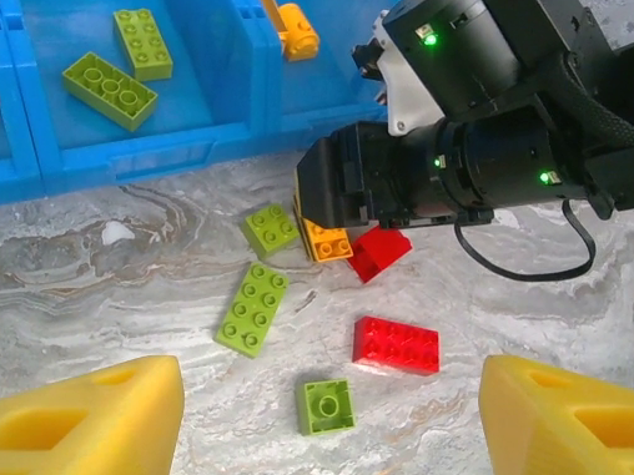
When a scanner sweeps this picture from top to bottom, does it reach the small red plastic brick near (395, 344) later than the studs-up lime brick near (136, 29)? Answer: yes
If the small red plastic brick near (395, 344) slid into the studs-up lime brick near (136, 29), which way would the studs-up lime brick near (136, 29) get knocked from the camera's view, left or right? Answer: left
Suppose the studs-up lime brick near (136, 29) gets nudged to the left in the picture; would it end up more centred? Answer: no
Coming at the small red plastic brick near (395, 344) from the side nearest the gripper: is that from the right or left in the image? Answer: left
